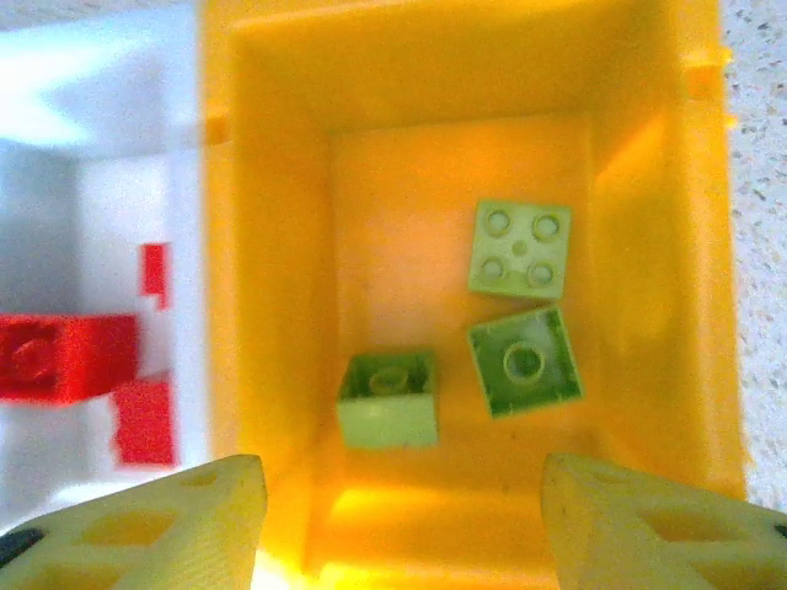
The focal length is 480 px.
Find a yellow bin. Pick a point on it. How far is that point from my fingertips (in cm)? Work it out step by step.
Where the fingertips would meet: pixel (402, 478), depth ≈ 9.3 cm
Yellow bin: pixel (269, 183), depth ≈ 13.9 cm
Forward = object depth − fingertip depth = 13.9 − 9.3 = 4.6 cm
Right of the fingertips ≈ -3.8 cm
Down from the fingertips ≈ -6.8 cm
Distance = √(forward² + right² + down²) = √(4.6² + (-3.8)² + (-6.8)²) = 9.0 cm
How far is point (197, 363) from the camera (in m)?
0.124
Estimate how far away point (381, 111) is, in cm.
16.9
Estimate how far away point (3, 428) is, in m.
0.181
